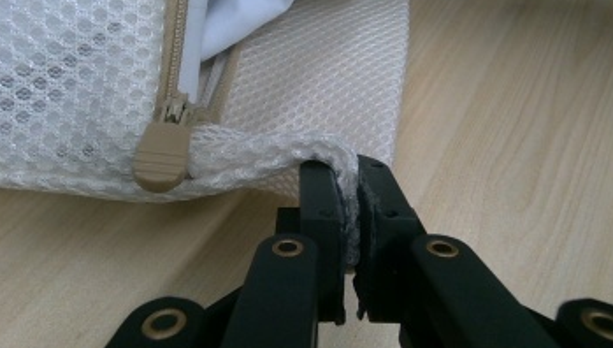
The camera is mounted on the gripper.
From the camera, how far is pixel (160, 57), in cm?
It's roughly 9.4 centimeters from the lens.

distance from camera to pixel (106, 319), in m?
Approximately 0.112 meters.

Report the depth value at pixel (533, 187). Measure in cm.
Close to 15.6 centimeters.

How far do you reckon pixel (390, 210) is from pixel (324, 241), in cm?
Around 1.5 centimeters, point to point.

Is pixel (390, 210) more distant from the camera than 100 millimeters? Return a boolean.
false

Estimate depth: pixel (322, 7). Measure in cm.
About 17.0 centimeters from the camera.

